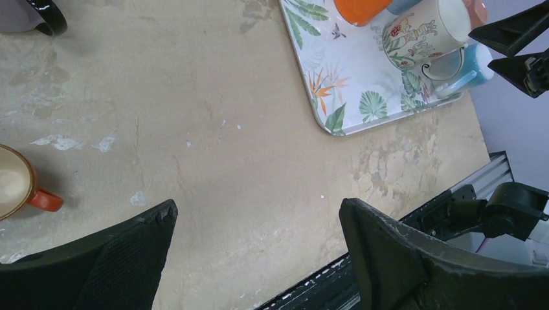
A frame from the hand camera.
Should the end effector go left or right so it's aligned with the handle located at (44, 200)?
left

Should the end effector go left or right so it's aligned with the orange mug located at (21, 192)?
left

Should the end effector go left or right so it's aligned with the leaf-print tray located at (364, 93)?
right

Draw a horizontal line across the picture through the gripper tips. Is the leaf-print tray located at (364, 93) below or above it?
above

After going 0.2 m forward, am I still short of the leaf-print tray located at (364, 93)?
yep

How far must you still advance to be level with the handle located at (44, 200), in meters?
about 0.047 m

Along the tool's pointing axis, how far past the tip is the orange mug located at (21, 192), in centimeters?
about 4.7 cm

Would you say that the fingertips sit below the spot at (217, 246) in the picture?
nope

